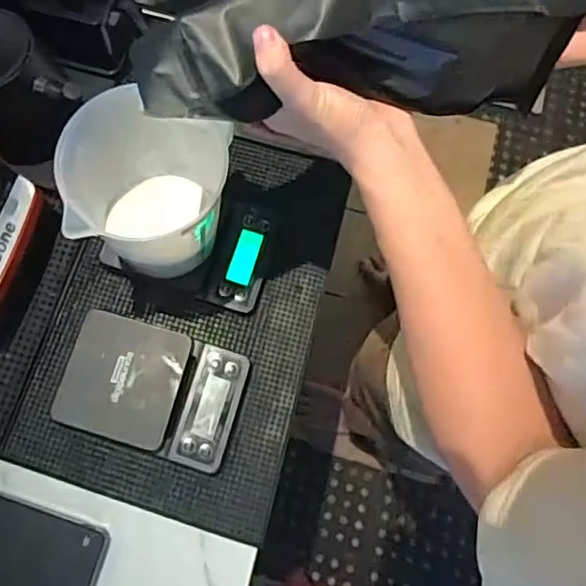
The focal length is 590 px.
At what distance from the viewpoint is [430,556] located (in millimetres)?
1402

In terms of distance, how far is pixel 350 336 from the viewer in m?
1.426

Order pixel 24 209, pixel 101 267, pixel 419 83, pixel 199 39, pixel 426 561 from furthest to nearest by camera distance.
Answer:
pixel 426 561 > pixel 101 267 > pixel 24 209 > pixel 419 83 > pixel 199 39

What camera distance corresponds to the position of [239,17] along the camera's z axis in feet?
1.232

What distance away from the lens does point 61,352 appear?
0.671m

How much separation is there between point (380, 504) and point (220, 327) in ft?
2.917

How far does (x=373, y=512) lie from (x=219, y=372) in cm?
88.2

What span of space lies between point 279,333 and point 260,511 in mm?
188

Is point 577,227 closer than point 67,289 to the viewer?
Yes

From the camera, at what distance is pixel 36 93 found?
0.582 m

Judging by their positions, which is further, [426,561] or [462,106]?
[426,561]

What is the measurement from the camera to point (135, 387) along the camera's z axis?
644 millimetres

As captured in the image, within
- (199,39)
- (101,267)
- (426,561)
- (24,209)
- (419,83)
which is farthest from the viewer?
(426,561)

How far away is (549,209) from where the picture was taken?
0.429 m

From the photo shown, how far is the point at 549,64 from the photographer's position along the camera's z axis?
0.417 m

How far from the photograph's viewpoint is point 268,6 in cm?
37.8

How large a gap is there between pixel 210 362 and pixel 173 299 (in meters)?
0.091

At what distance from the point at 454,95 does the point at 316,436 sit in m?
1.106

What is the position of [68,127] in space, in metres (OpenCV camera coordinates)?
(-0.195, -0.143, 0.478)

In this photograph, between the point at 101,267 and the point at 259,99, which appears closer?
the point at 259,99

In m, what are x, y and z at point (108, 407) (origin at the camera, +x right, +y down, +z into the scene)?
(-0.200, 0.120, 0.636)

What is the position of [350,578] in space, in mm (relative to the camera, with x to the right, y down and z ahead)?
(114, 598, 1376)

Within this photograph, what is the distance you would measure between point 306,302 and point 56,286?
0.986 ft
